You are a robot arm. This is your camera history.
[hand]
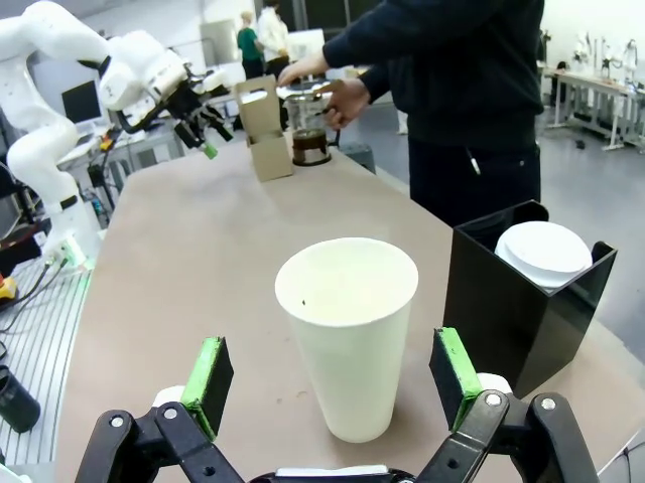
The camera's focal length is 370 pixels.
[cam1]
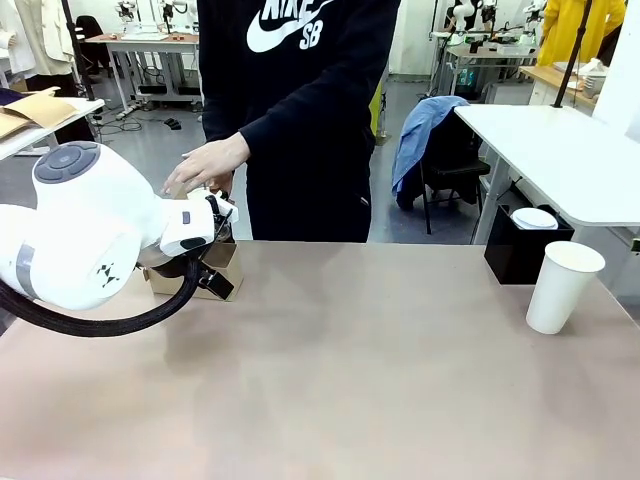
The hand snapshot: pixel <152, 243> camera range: 25.4 inches
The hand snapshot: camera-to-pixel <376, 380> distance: 9.1 inches
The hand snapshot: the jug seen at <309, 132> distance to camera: 33.8 inches
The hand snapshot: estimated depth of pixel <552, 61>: 190.1 inches
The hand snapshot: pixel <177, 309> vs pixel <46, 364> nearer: pixel <177, 309>
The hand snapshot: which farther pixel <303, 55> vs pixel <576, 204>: pixel <303, 55>
